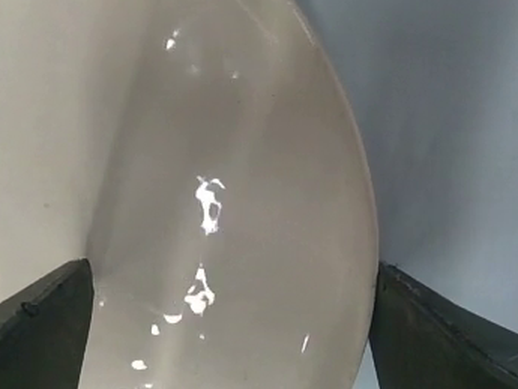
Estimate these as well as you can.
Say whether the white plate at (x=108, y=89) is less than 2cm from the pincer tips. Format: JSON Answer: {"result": false}
